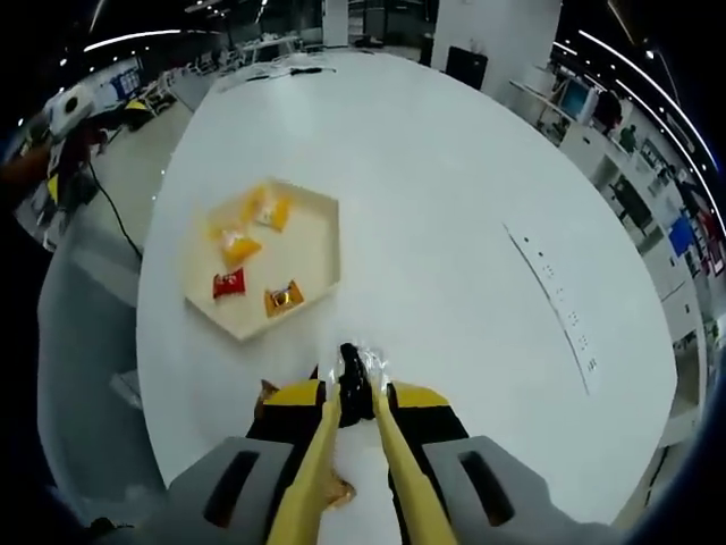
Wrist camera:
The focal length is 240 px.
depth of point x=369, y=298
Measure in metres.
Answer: approximately 0.26m
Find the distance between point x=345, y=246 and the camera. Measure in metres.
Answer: approximately 0.29m
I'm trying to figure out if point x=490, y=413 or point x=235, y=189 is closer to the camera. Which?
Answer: point x=490, y=413
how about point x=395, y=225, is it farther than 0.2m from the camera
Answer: yes
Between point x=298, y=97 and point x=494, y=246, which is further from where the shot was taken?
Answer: point x=298, y=97
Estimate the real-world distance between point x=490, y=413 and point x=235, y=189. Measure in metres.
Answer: approximately 0.48m
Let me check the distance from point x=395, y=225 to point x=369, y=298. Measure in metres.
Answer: approximately 0.11m
